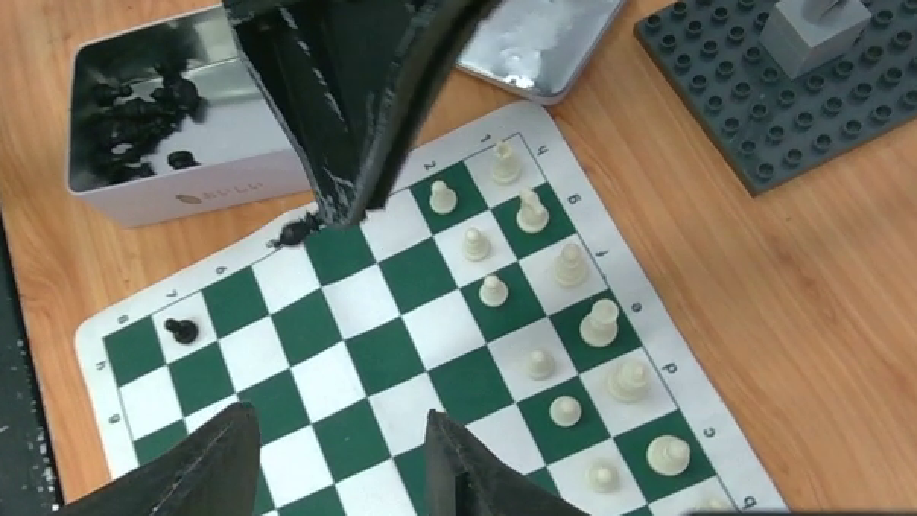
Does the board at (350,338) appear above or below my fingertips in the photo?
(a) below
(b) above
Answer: b
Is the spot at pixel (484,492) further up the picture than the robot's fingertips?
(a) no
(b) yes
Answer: a
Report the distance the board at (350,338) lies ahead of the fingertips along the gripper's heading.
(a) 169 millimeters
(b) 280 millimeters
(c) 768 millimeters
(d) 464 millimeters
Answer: a
